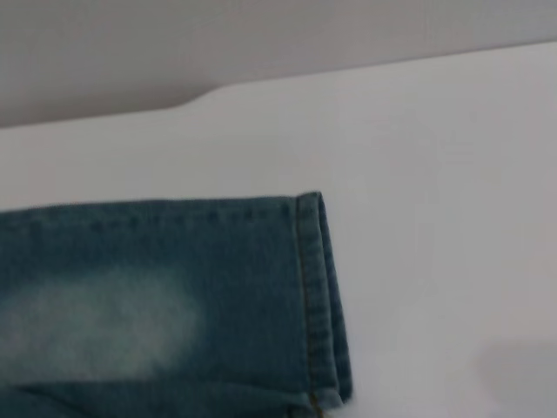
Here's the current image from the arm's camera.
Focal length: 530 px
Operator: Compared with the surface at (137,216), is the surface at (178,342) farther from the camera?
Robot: No
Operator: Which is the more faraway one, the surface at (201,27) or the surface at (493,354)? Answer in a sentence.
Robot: That's the surface at (201,27).
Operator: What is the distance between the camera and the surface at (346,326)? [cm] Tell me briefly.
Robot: Maybe 32.5 cm.
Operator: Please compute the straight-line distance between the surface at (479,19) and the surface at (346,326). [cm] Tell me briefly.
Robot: 26.7 cm or so.
